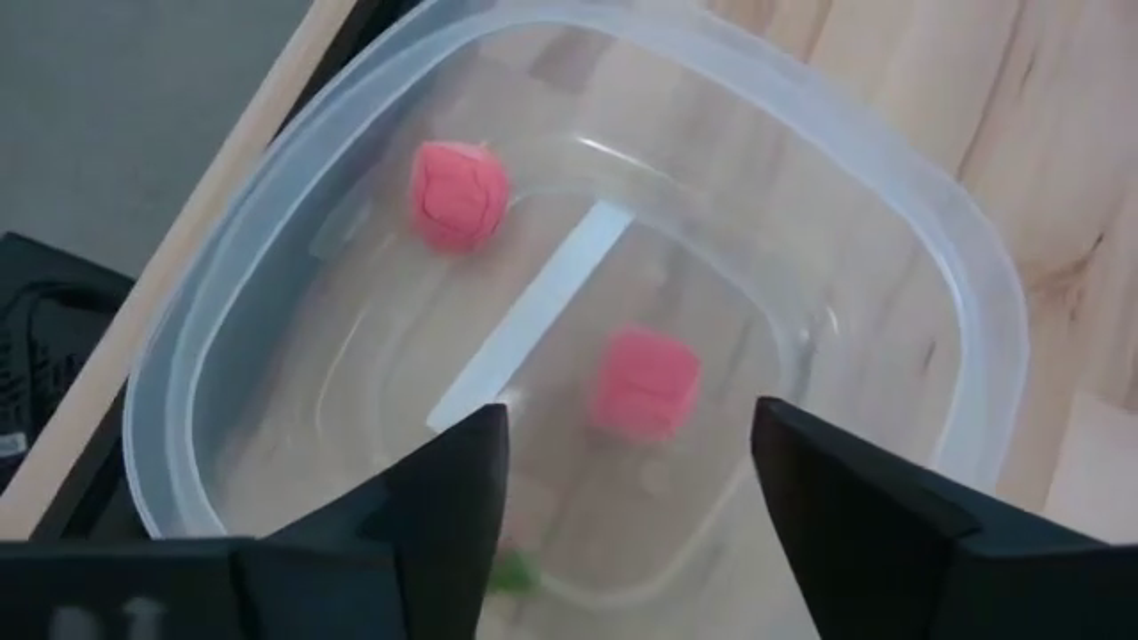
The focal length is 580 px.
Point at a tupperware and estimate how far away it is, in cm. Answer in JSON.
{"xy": [729, 221], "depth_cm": 17.6}
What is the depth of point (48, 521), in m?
0.139
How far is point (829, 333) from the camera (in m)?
0.172
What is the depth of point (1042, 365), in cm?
17.3
